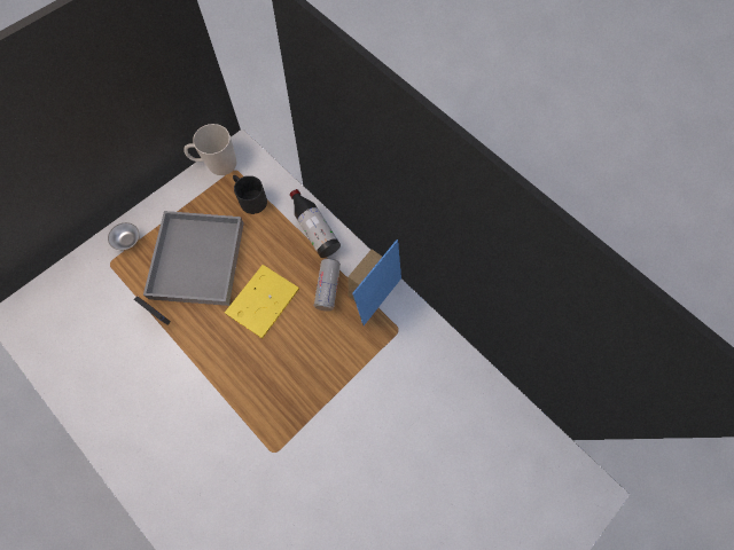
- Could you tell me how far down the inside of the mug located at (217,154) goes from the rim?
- around 11.4 centimetres
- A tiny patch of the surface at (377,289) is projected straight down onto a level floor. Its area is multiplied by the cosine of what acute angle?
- around 79°
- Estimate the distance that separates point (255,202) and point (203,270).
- around 23.4 centimetres
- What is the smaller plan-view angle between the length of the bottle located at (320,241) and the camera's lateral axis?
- around 59°
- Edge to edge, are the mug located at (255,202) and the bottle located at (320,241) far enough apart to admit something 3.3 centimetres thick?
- yes
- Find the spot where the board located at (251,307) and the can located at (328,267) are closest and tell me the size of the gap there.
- around 5.0 centimetres
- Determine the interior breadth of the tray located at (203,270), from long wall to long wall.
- around 20.0 centimetres
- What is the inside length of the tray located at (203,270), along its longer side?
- around 23.3 centimetres
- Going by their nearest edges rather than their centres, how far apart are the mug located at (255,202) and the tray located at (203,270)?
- around 3.3 centimetres
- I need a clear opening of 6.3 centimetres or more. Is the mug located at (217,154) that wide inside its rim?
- yes
